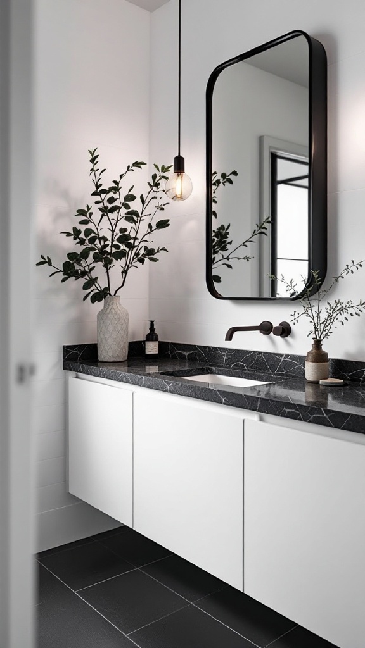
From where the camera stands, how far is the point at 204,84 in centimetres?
256

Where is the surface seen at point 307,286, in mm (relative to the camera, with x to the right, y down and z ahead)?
(472, -143, 2045)

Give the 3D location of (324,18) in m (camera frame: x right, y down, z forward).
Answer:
(0.54, -1.16, 2.04)

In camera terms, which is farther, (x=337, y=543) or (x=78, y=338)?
(x=78, y=338)

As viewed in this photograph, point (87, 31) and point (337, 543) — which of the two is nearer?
point (337, 543)

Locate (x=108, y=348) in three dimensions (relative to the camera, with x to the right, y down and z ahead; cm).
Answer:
(-35, 12, 251)

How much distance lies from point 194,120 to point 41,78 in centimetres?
73

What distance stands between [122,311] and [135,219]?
57 cm

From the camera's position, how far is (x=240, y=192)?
7.63 feet

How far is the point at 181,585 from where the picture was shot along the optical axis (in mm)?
2146

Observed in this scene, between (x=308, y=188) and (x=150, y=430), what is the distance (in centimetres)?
109

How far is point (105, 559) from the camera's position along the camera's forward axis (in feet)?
7.89

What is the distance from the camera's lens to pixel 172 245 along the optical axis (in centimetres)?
278

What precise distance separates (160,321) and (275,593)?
154 centimetres

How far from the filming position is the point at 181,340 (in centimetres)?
273

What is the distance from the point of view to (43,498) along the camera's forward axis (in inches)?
99.7

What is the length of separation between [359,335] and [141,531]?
1.13m

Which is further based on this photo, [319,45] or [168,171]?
[168,171]

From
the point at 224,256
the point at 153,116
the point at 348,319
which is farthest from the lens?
the point at 153,116

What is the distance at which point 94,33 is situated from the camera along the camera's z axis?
8.69 ft

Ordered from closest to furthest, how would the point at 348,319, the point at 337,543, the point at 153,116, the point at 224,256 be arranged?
1. the point at 337,543
2. the point at 348,319
3. the point at 224,256
4. the point at 153,116

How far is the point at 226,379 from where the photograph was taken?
2340 millimetres

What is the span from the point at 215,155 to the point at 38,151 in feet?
2.65
